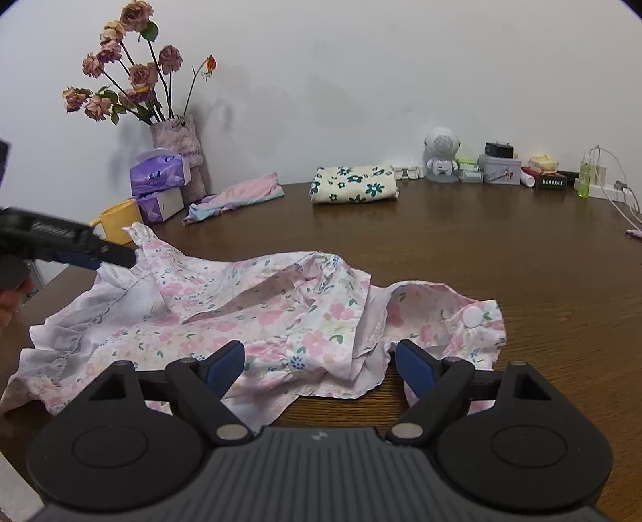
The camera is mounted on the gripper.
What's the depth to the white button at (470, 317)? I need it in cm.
approximately 16.7 cm
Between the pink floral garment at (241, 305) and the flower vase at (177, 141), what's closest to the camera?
the pink floral garment
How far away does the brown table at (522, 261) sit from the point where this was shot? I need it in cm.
approximately 31.3 cm
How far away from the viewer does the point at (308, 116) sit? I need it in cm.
approximately 69.9 cm
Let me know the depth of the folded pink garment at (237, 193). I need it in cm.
approximately 65.7 cm
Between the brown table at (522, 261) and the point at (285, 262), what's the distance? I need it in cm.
approximately 28.6 cm
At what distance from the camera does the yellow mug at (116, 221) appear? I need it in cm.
approximately 52.3 cm
